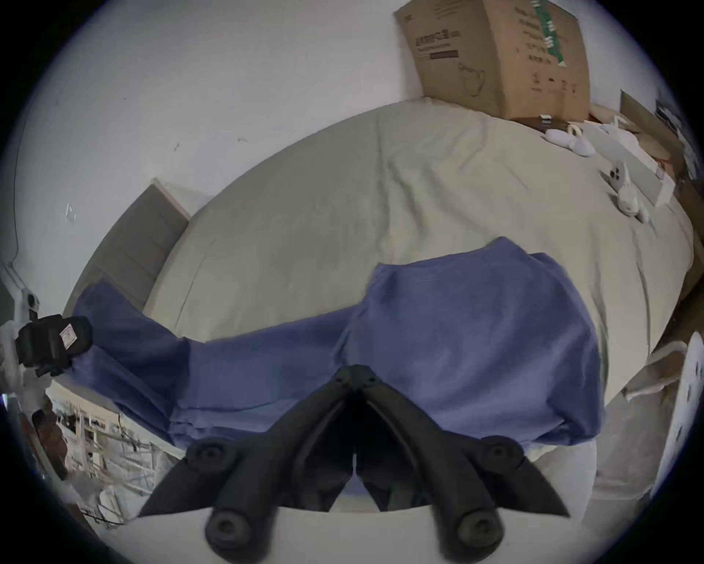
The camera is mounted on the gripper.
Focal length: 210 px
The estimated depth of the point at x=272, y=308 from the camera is 0.258 meters.
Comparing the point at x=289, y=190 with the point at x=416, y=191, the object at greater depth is the point at x=289, y=190.
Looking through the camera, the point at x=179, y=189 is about 0.874 meters away.
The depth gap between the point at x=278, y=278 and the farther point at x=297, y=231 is 0.047 meters.
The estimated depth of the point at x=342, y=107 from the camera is 0.753 meters.
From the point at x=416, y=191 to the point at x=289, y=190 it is 0.317 meters.
